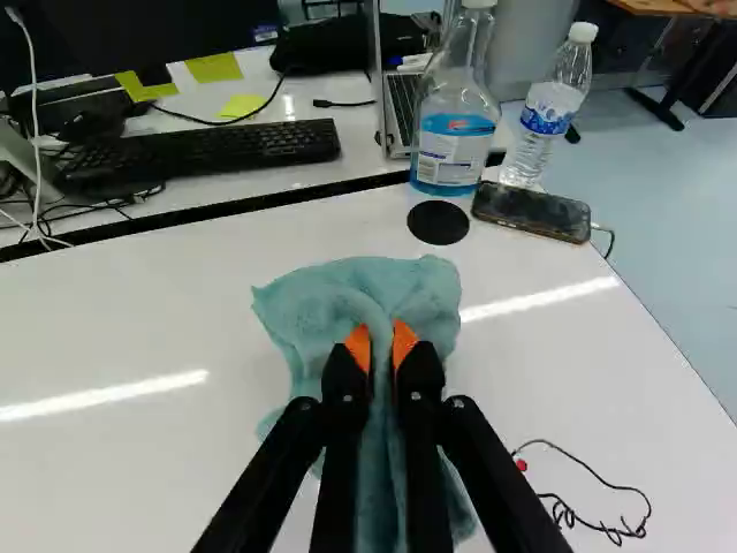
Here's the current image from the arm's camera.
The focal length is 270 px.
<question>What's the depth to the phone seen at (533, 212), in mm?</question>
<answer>Roughly 398 mm.</answer>
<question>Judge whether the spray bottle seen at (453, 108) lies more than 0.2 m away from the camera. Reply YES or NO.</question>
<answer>YES</answer>
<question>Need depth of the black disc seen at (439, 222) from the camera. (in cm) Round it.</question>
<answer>I'd estimate 40 cm.</answer>
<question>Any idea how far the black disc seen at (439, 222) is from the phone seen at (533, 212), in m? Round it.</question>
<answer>0.14 m or so.</answer>
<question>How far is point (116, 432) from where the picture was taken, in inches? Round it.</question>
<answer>Depth: 10 in.</answer>
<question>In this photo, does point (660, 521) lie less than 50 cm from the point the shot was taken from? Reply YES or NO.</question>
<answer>YES</answer>
